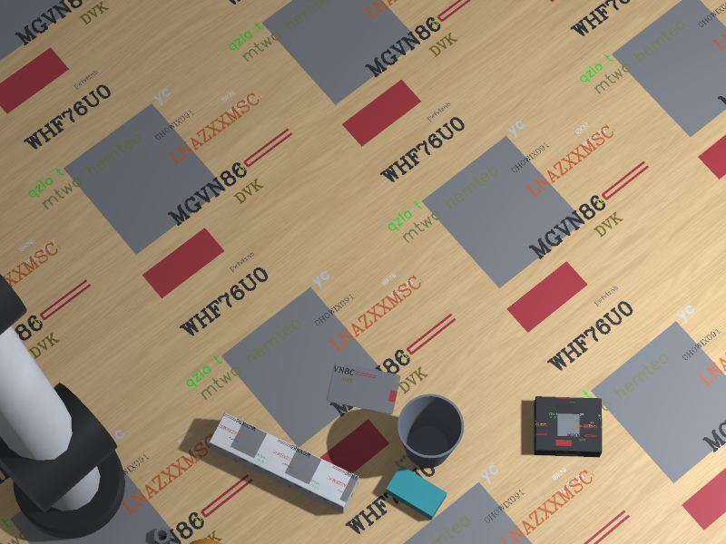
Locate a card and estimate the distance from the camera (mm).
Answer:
(364, 388), 2784 mm

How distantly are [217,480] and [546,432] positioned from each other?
42.2 cm

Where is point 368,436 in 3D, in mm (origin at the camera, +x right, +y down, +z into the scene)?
(8, 211, 2763)

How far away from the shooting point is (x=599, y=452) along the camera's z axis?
2.737 meters

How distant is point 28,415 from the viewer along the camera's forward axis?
242.8 cm

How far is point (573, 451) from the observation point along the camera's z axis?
2.736 metres

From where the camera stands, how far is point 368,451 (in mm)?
2757

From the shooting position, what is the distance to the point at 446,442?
108.59 inches

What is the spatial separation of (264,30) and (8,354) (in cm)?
77.5

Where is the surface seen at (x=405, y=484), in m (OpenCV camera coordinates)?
(0.053, 0.268, 2.721)

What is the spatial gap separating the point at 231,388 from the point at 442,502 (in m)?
0.308

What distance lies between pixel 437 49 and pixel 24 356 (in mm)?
835

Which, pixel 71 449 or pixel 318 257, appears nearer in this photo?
pixel 71 449

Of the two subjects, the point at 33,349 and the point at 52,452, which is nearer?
the point at 52,452

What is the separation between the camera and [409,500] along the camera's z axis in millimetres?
2714

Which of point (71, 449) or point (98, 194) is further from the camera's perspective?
point (98, 194)

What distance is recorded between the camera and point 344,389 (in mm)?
2783

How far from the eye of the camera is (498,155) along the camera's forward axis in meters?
2.894

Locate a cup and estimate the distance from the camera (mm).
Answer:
[430,429], 2763 mm
